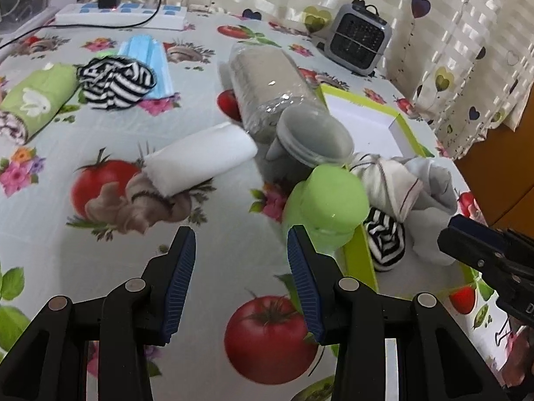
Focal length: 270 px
Input: Looking at the picture, is the power strip down or up from the white roll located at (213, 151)? Just say which.
Output: up
Input: Say whether the small grey heater appears up or down from the white roll in the image.
Output: up
Input: which way does the small grey heater need to move to get to the power strip? left or right?
Output: left
Input: is the white roll more than 0.7 inches across
Write 1 for yes and 0 for no.
Output: 1
Input: Destination is the power strip. Moving the white roll there: closer to the camera or farther from the camera?
Output: farther
